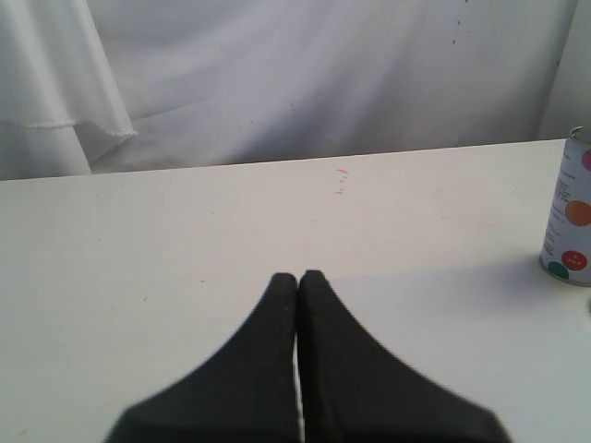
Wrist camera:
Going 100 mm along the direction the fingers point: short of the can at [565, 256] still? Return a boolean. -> True
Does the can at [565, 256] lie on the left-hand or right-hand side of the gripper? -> Right
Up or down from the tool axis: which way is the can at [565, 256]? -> Down
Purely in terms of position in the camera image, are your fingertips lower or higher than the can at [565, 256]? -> Lower
